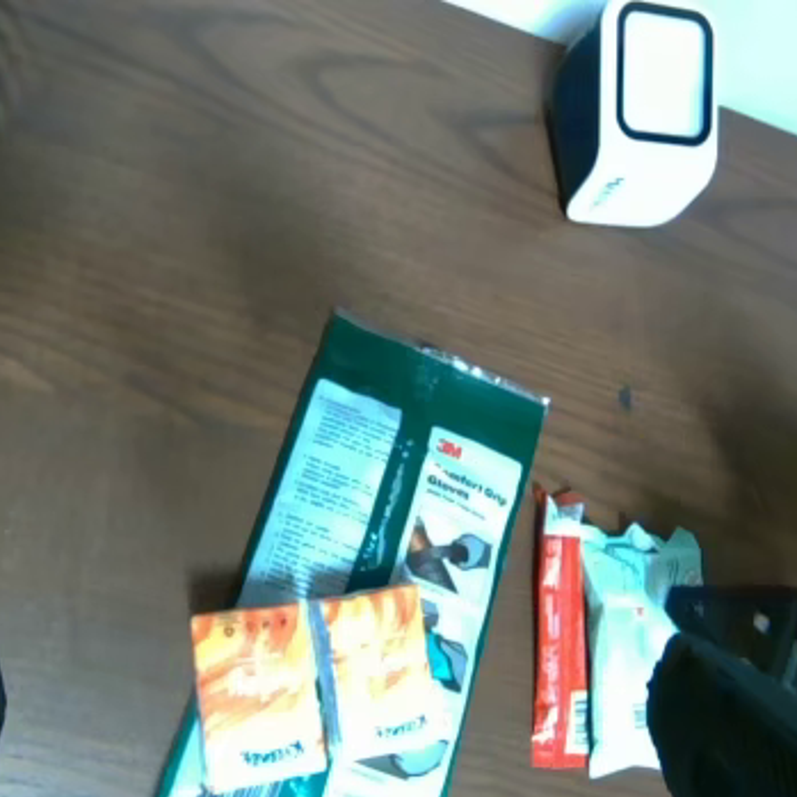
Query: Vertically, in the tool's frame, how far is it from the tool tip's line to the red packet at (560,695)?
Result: down by 9.4 inches
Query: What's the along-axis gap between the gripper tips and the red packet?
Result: 8.7 inches
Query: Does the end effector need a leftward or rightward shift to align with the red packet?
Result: right
